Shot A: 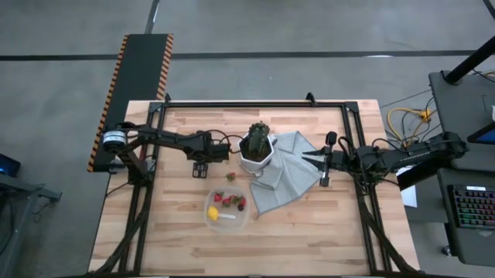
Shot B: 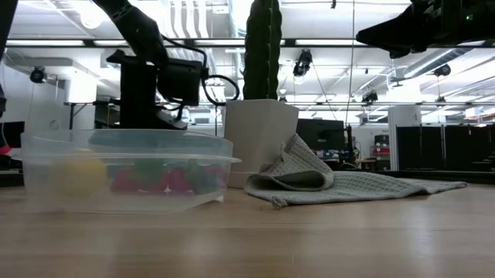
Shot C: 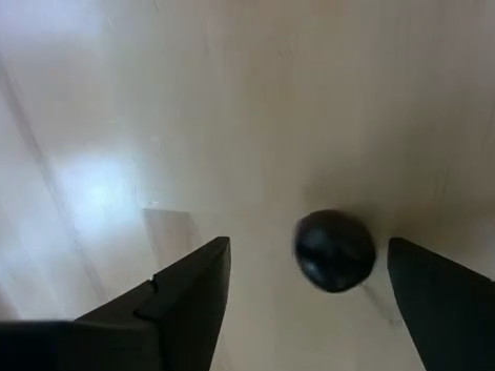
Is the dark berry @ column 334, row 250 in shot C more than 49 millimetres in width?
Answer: no
